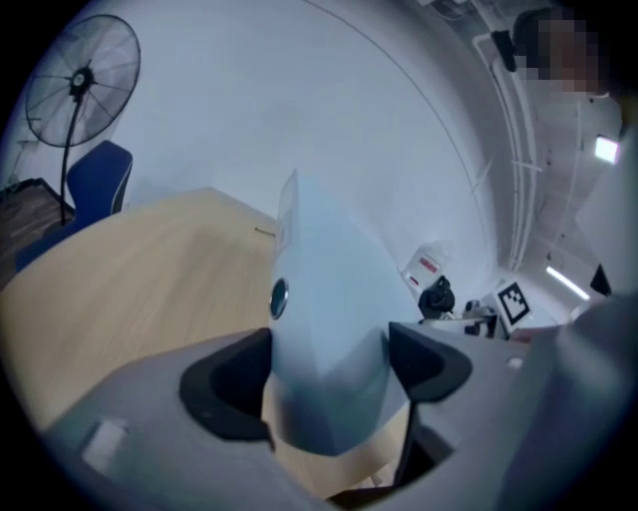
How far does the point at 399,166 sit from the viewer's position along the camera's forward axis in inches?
35.79

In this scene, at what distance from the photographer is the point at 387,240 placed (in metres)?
1.17

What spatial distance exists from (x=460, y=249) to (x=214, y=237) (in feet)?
8.07

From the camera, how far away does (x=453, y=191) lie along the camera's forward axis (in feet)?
3.77

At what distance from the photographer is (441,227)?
1.30 m

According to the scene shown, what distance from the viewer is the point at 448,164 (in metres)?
1.00

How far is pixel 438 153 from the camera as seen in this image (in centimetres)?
93.2

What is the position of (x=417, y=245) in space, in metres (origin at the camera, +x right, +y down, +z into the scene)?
(0.888, -0.085, 1.301)

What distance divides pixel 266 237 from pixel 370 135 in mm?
867

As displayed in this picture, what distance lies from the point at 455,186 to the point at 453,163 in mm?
230

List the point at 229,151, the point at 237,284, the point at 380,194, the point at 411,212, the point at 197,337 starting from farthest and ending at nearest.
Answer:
the point at 411,212
the point at 380,194
the point at 229,151
the point at 237,284
the point at 197,337

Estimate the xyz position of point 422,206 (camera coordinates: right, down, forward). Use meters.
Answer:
(0.834, -0.407, 1.117)

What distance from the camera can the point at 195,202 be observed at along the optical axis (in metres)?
0.44

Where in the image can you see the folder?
(329, 330)

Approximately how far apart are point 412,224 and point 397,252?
0.28m

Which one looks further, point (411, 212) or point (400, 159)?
point (411, 212)

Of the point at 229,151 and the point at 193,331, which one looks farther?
the point at 229,151

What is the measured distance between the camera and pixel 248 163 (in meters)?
0.68
